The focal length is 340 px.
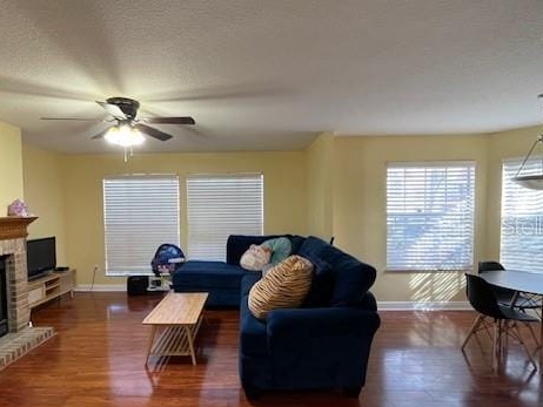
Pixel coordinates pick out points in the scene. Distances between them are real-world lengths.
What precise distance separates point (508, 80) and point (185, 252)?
476cm

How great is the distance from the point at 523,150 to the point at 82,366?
18.4 ft

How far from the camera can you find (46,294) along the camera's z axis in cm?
462

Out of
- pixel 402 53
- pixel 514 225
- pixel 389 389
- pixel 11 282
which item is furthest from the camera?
pixel 514 225

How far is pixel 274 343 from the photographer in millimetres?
2485

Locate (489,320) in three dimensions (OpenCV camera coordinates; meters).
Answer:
(2.60, 1.43, 4.37)

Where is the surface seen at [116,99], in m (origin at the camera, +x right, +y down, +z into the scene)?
(-1.25, -0.84, 2.71)

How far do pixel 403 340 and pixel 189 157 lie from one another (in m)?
4.13

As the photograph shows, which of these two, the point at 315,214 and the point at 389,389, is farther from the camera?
the point at 315,214

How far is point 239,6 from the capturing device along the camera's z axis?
66.9 inches

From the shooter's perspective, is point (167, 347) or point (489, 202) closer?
point (167, 347)

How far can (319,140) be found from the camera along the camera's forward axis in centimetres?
488

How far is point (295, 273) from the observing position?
2730mm

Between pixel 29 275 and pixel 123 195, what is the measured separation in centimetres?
193

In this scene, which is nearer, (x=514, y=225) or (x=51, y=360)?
(x=51, y=360)

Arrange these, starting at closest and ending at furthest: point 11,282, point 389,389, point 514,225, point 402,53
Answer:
point 402,53 < point 389,389 < point 11,282 < point 514,225

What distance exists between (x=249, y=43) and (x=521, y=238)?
447 cm

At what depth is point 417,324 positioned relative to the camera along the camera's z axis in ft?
14.4

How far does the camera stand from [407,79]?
2.78m

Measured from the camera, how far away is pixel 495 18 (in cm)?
196

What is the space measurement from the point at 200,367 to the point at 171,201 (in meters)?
3.39

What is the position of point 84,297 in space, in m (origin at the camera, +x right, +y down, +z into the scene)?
(-3.08, 1.54, 5.26)

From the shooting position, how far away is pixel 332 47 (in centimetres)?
218
